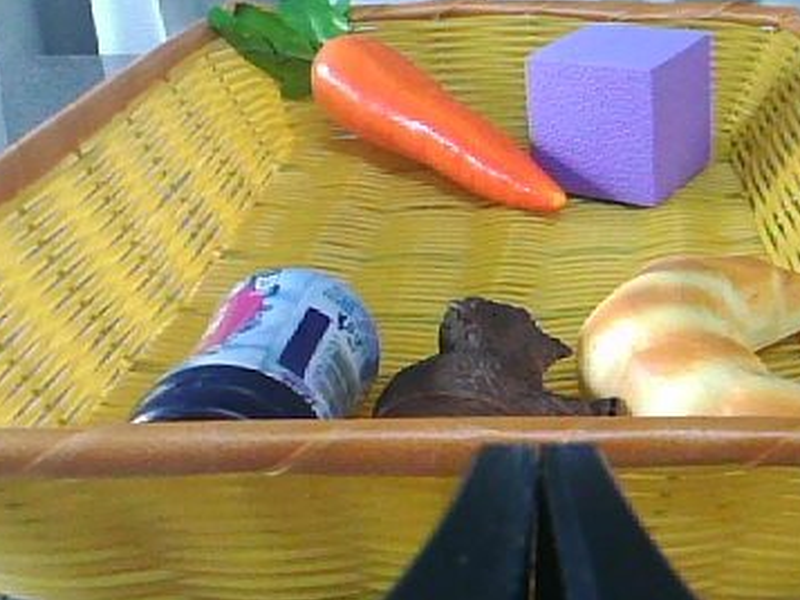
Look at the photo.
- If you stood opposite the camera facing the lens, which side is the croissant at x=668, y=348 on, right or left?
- left
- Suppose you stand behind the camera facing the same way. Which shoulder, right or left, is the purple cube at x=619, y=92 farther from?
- left
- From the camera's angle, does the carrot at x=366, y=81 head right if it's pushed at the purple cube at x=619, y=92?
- yes
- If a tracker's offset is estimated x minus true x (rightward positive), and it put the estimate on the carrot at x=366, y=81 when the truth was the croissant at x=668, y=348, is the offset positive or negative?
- negative
